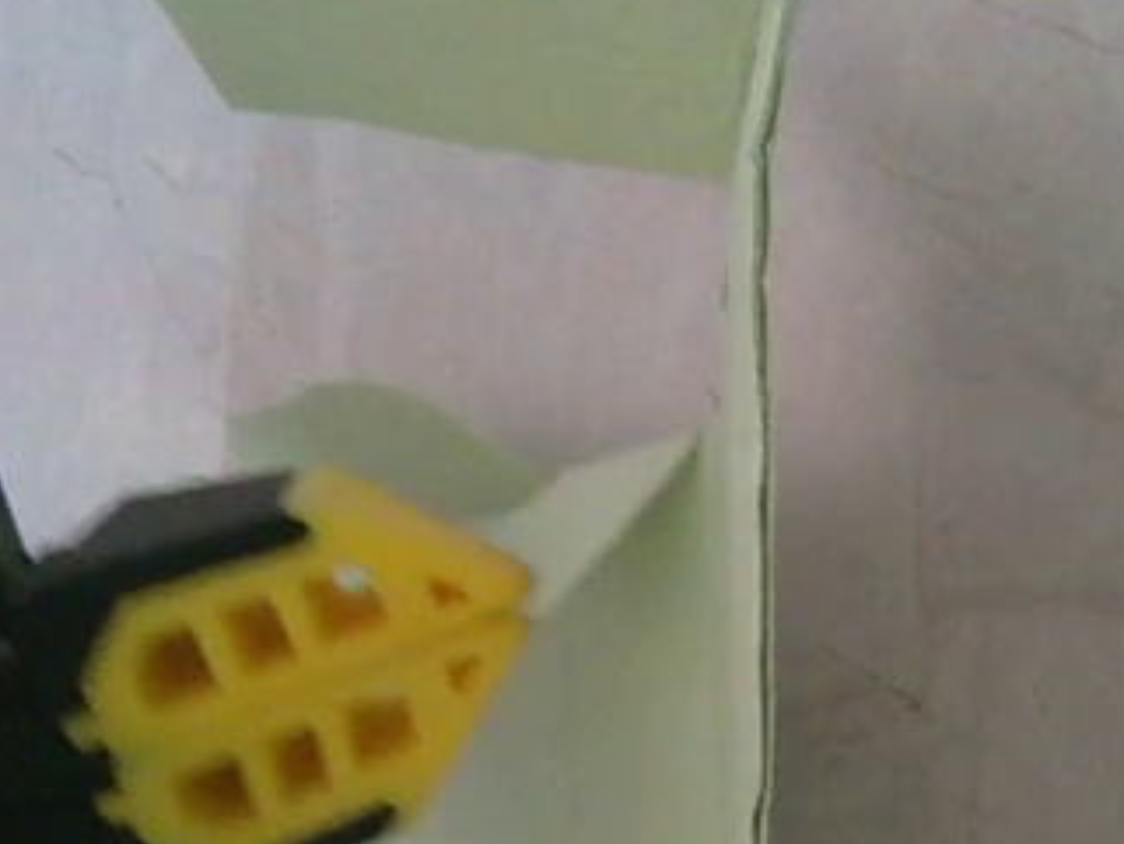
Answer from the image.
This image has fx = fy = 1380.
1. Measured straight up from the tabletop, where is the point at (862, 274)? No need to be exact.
It's 0 centimeters up.
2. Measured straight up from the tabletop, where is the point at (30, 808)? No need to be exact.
It's 13 centimeters up.
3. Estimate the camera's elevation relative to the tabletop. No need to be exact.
It's 22 centimeters up.
